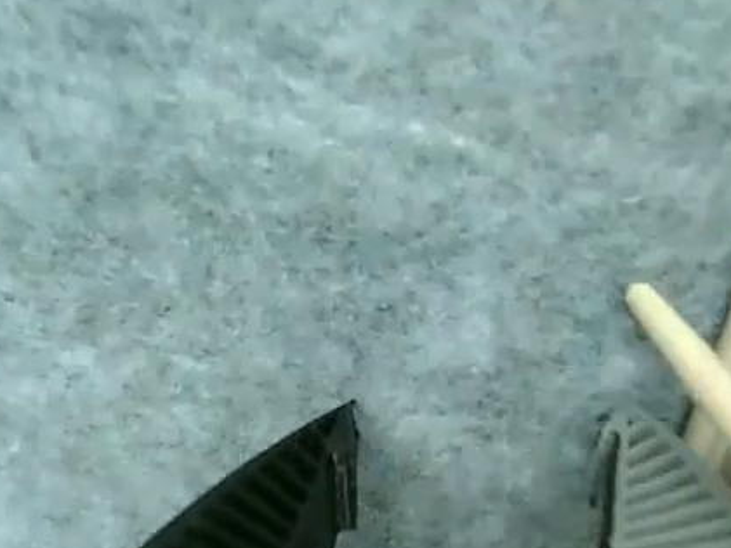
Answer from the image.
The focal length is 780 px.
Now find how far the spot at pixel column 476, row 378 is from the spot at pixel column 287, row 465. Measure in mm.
31mm
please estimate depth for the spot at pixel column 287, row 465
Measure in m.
0.112m
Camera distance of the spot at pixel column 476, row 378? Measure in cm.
11.7cm
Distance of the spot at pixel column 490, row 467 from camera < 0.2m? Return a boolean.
True
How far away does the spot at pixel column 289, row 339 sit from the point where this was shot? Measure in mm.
118mm
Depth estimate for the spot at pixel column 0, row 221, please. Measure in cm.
11.6cm
